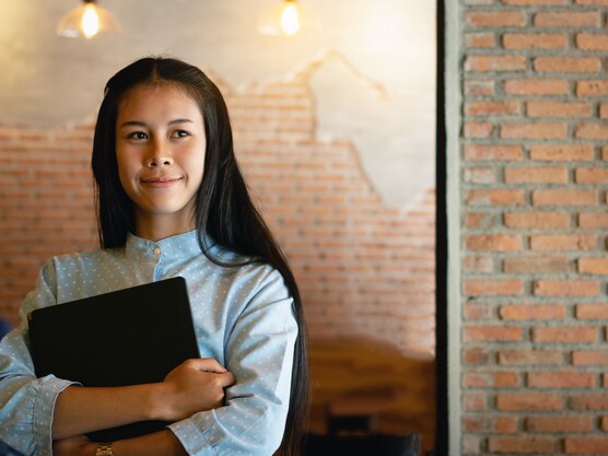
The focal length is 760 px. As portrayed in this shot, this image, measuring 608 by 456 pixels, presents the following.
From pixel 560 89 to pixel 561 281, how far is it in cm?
72

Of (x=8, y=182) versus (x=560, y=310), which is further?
(x=8, y=182)

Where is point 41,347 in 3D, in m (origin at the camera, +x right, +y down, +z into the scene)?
(-0.47, 0.21, 1.36)

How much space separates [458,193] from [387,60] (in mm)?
966

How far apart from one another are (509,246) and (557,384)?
1.79 ft

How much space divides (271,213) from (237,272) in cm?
224

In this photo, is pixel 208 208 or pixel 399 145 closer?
pixel 208 208

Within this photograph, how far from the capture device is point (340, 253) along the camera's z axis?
3.59 m

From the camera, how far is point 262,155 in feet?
12.2

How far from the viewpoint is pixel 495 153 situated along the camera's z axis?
2.84 m

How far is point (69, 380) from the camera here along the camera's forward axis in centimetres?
135

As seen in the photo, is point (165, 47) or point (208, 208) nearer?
point (208, 208)

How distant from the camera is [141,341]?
133cm

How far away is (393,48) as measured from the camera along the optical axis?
138 inches

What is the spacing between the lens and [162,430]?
1266mm

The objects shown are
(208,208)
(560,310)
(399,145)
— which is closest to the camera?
(208,208)

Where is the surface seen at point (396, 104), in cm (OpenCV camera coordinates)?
(43, -57, 351)

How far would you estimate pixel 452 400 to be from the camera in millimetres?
2839

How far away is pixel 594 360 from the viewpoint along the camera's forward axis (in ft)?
9.23

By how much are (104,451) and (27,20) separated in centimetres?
297

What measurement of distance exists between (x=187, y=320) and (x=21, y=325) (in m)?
0.35

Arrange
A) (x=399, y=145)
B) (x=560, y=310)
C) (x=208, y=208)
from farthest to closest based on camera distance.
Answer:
(x=399, y=145), (x=560, y=310), (x=208, y=208)

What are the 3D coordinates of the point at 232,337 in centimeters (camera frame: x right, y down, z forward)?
(-13, 20, 135)
